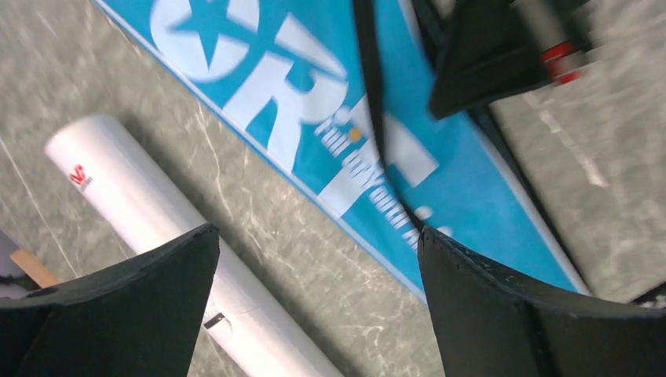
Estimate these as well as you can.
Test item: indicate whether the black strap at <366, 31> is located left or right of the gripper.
right
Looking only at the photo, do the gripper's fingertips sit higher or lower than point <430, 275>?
higher
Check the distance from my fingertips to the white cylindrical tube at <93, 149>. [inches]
9.7 inches
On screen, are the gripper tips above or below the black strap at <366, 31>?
below
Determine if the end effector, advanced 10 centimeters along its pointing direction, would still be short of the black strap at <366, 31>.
yes
